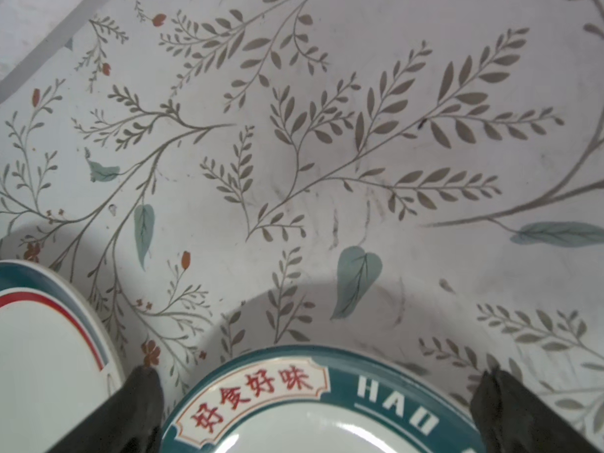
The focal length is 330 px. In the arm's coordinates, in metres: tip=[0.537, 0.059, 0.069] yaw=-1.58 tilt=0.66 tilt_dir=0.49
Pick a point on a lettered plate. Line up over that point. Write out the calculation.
Lettered plate: pixel (311, 426)
Spot straight below the gripper: (350, 355)
Gap right in the picture: about -0.021 m
Gap up in the picture: about -0.032 m
Picture right, in the arm's axes = (cos(yaw), sin(yaw)) = (cos(-1.58), sin(-1.58)) = (-0.009, -1.000)
Picture up, in the arm's axes = (-sin(yaw), cos(yaw)) = (1.000, -0.009)
Move = gap right * picture right + gap up * picture up = -0.021 * (-0.009, -1.000) + (-0.032) * (1.000, -0.009) = (-0.032, 0.021) m
Target = tip + move = (0.537, 0.059) + (-0.032, 0.021) = (0.505, 0.080) m
Length of the move = sqrt((-0.032)^2 + 0.021^2) = 0.038 m
Already lined up (within 0.02 m)? 0.038 >= 0.02, so no
